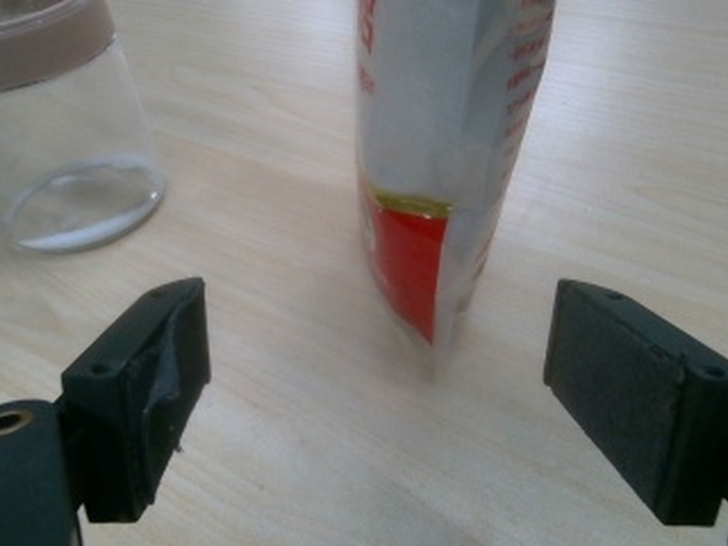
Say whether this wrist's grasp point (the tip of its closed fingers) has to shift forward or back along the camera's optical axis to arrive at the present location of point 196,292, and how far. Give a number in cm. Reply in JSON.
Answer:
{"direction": "back", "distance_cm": 2.4}

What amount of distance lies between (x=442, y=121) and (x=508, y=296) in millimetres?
101

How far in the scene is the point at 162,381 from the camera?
0.242 feet

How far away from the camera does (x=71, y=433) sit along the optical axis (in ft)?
0.20

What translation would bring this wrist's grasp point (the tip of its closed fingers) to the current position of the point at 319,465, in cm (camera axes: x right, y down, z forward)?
(-1.5, 5.2, 3.8)

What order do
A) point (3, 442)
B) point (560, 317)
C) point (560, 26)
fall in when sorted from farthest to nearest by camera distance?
point (560, 26) → point (560, 317) → point (3, 442)

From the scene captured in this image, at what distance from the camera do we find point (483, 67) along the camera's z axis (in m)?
0.11

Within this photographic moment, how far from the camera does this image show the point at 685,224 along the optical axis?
227 mm

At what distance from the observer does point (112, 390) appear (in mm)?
62

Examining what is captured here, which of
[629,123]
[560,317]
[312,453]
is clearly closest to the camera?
[560,317]

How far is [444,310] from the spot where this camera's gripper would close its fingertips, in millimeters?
54

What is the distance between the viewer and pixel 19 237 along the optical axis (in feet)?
0.65

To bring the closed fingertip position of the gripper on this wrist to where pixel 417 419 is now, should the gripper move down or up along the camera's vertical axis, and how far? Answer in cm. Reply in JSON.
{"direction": "down", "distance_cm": 4.1}

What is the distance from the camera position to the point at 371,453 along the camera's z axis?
0.505ft

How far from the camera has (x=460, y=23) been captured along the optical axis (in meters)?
0.10

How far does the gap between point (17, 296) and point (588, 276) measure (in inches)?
9.30

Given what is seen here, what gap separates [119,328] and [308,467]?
0.310 feet

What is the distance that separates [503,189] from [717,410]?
0.08 m

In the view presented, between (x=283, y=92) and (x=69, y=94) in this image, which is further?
(x=283, y=92)

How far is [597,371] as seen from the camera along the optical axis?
8.8cm

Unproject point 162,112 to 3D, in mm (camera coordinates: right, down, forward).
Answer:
(-126, -100, 300)

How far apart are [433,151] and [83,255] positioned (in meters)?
0.17

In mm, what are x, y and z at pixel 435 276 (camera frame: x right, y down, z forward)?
(21, 1, 149)

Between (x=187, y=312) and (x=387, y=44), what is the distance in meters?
0.07

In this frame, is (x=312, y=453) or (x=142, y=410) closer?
(x=142, y=410)

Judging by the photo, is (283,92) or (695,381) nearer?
(695,381)

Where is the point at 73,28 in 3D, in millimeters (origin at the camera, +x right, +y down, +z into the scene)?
(-105, -89, 171)
